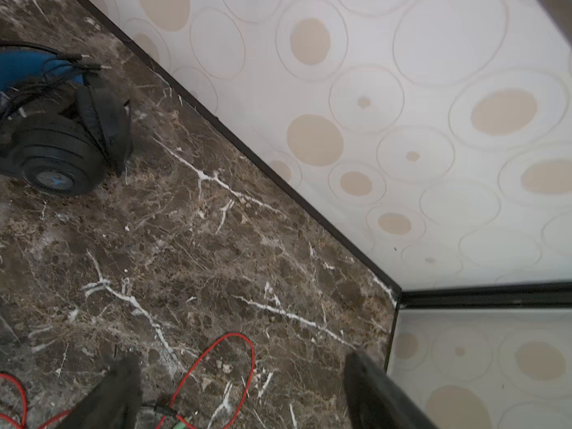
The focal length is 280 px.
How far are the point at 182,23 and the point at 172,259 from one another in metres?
0.361

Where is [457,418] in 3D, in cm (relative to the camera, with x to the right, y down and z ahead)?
(28.4, 32.4, 52.4)

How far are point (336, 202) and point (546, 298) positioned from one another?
1.183ft

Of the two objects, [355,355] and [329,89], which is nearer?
[355,355]

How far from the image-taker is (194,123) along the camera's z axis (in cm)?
48.2

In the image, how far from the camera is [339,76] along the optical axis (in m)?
0.409

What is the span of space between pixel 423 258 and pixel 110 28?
724 millimetres

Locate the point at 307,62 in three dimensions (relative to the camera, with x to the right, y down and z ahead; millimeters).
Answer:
(28, -209, 409)

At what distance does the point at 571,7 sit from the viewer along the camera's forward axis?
0.289m

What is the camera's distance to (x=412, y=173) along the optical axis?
48.2 cm

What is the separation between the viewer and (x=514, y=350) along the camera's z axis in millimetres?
531

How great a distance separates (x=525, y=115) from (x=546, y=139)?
4.1 centimetres

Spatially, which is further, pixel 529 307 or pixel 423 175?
pixel 529 307

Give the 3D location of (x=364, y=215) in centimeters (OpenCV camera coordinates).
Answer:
(15.4, 0.2, 59.2)

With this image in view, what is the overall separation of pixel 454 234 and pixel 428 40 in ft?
1.068

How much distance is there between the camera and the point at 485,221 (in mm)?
496

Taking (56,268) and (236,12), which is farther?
(236,12)

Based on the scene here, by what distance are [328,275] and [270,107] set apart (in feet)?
1.053

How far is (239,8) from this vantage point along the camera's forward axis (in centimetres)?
38.5

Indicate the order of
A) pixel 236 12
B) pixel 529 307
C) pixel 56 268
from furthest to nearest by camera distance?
pixel 529 307
pixel 236 12
pixel 56 268

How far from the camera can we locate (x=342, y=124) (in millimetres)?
463

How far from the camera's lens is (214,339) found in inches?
15.98

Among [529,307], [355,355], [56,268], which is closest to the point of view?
[355,355]
